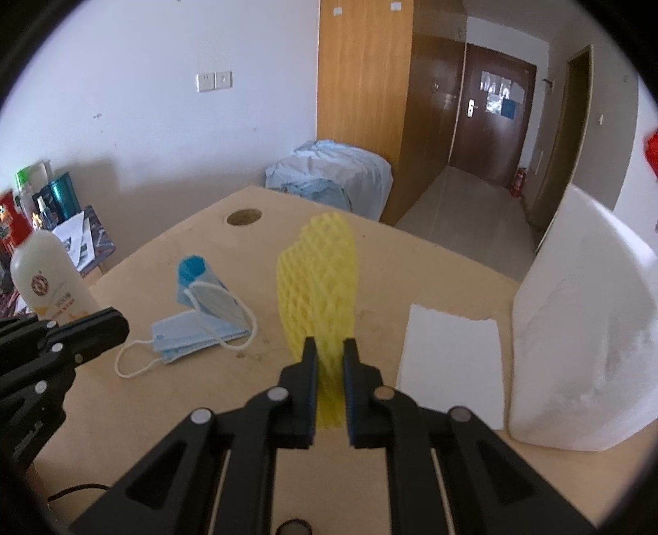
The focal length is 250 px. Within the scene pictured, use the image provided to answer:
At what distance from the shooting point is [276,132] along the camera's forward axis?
3.933ft

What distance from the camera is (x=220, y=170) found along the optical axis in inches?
40.55

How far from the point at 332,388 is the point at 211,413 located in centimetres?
5.8

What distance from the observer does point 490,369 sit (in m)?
0.185

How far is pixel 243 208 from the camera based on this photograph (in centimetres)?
39.6

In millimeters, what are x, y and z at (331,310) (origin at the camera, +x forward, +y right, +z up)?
(120, 1, -14)

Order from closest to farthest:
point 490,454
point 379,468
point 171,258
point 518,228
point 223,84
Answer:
point 490,454, point 379,468, point 171,258, point 223,84, point 518,228

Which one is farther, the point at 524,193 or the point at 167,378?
the point at 524,193

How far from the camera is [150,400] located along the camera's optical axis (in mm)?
157

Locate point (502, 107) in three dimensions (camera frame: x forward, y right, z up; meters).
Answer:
(2.156, 2.320, 2.313)

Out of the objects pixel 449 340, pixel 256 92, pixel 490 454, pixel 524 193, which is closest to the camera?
pixel 490 454

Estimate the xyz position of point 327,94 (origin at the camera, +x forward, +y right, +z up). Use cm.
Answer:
(124.9, -1.2, 114.8)

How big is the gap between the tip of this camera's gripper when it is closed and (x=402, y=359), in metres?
0.098

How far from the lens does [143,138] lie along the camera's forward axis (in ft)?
2.103

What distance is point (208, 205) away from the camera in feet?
3.511

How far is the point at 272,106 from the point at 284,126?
0.165 meters

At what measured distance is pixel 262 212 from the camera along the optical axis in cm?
38.3

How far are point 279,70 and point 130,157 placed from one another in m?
0.868

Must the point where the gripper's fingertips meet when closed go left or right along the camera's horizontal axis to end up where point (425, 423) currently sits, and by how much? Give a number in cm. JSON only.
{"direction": "right", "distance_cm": 2.7}

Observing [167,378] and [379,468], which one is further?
[167,378]

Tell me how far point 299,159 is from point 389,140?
0.528 m

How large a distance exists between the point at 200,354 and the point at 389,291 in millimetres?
199

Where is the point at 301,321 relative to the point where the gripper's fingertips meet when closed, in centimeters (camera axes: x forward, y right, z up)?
(0.4, -1.6, 1.4)

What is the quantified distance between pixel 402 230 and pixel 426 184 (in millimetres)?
901

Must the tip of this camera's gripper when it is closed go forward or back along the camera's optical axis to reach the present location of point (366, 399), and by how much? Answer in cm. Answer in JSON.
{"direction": "back", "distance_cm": 5.2}

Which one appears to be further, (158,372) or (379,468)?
(158,372)

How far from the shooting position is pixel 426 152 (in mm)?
1799
